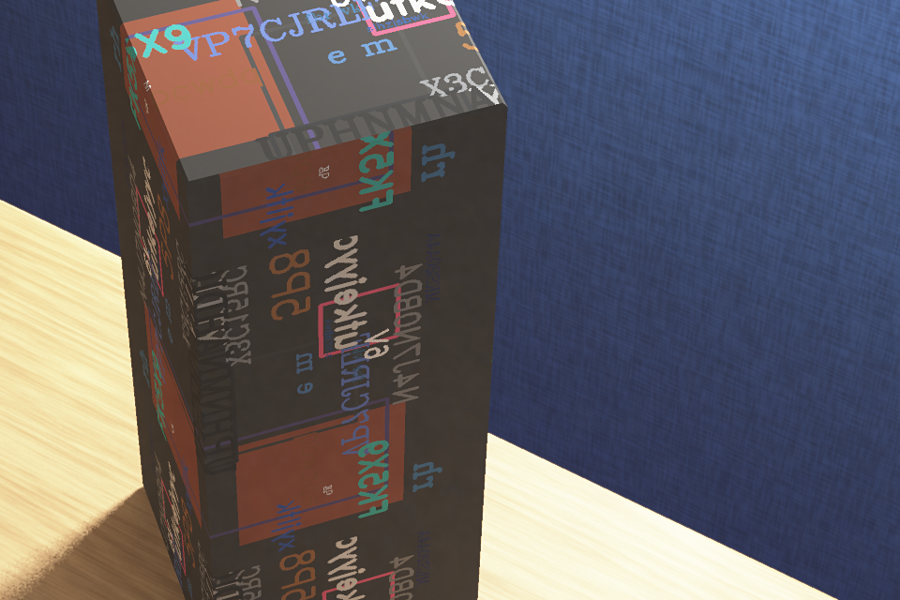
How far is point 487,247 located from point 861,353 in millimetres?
615

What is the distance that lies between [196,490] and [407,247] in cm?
9.7

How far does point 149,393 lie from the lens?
0.724 meters

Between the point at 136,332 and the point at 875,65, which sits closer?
the point at 136,332

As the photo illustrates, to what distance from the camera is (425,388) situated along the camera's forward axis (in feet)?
2.206

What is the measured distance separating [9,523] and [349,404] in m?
0.150

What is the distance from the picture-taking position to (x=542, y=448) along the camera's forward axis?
1.407 m

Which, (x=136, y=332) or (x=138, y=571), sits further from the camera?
(x=138, y=571)

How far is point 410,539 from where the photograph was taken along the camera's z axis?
718mm

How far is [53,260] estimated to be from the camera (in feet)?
2.743

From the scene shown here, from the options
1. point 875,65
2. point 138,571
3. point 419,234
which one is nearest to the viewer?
point 419,234

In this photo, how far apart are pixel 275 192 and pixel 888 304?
25.15 inches

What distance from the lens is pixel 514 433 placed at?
4.628ft

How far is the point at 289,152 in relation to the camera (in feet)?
1.954

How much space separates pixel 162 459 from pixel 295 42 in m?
0.156

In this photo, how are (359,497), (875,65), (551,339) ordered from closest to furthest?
(359,497) → (875,65) → (551,339)

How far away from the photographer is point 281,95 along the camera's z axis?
606 millimetres

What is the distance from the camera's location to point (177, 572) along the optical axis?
2.496ft

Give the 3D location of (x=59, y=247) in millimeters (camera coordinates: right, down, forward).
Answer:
(-115, -16, 839)

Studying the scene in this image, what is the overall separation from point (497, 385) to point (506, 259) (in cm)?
9.6

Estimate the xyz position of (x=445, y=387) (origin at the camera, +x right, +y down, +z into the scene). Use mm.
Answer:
(-1, 21, 675)

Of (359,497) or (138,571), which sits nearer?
(359,497)

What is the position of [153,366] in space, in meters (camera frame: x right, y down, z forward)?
(-0.074, 0.016, 0.704)
